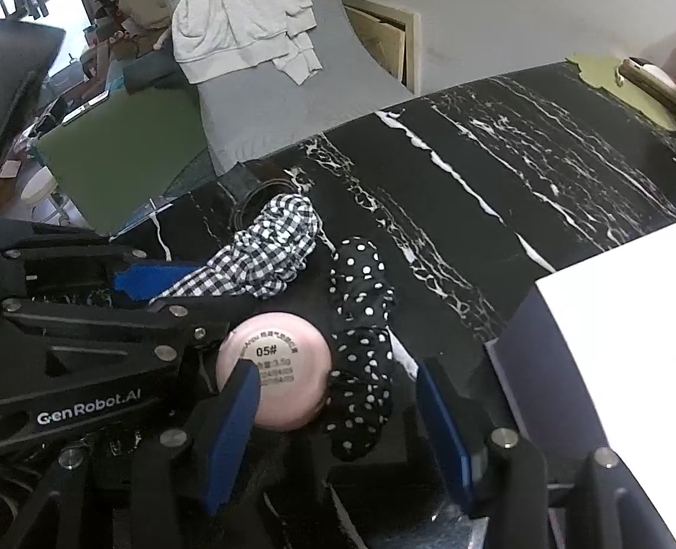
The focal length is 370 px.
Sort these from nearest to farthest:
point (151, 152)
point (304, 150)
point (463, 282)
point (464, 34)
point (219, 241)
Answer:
point (463, 282)
point (219, 241)
point (304, 150)
point (464, 34)
point (151, 152)

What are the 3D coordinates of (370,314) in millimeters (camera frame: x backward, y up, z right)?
(-146, -16, 13)

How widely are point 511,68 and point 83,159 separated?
3.311 ft

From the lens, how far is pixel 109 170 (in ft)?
2.665

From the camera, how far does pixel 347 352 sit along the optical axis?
5.51 inches

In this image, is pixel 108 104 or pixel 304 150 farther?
pixel 108 104

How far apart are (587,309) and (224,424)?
0.116 metres

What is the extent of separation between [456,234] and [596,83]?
309mm

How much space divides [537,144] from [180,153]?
0.919m

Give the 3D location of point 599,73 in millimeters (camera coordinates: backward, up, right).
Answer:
(-299, 238, 312)

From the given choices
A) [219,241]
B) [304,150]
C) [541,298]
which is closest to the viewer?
[541,298]

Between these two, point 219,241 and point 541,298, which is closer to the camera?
point 541,298

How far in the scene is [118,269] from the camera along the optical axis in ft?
0.454

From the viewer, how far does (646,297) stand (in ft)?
0.320

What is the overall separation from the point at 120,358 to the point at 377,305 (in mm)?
100

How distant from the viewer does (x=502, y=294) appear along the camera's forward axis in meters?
0.171

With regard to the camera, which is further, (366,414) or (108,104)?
(108,104)

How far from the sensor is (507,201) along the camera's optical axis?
20.5 cm

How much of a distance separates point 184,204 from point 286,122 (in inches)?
22.16

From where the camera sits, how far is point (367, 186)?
0.222 metres

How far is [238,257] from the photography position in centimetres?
16.0

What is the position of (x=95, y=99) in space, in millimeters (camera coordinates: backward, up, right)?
(-697, 446, -619)

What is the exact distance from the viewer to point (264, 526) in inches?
4.85
